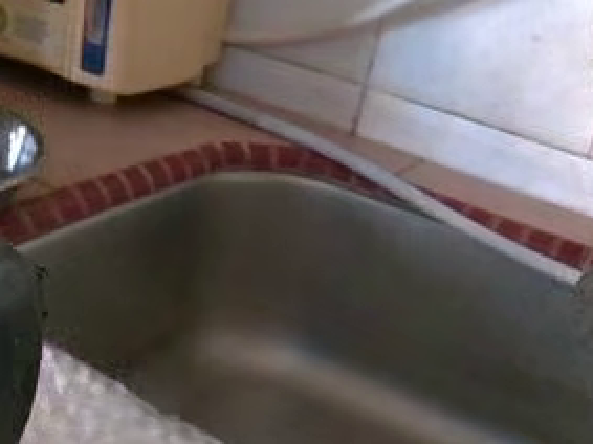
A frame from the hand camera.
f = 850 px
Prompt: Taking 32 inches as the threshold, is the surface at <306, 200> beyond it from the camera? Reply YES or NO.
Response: NO

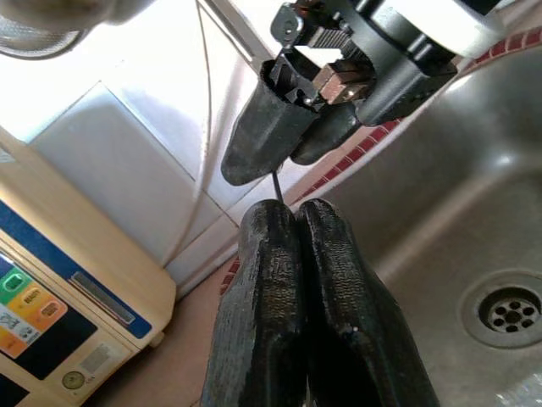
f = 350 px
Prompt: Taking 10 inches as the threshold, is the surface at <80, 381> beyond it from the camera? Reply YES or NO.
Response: YES

